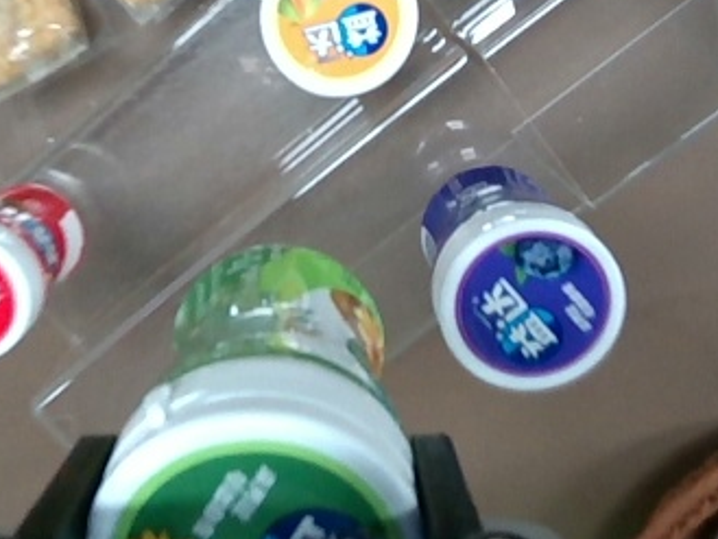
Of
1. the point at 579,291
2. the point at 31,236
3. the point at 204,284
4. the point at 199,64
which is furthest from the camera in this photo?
the point at 199,64

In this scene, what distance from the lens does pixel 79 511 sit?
0.416 ft

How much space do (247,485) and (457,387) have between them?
390mm

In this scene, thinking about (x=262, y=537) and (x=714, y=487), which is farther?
(x=714, y=487)

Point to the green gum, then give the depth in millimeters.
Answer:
(254, 524), 134 millimeters

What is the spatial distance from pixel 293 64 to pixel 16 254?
129 millimetres

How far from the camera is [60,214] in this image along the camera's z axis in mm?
373

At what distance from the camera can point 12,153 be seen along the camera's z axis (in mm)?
466

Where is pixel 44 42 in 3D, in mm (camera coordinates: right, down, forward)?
(-151, -109, 389)

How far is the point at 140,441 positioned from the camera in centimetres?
13.2

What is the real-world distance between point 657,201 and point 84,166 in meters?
0.324

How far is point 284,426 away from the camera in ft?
0.428

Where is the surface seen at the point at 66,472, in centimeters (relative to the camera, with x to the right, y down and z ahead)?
(-4.6, 3.2, 13.5)

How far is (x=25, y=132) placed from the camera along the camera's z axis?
0.462 m

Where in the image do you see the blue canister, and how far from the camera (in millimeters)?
(527, 286), 249 millimeters

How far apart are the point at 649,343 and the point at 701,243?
6.6 cm

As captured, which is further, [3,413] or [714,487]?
[3,413]

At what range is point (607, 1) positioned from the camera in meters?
0.440

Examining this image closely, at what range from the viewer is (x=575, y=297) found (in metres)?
0.251
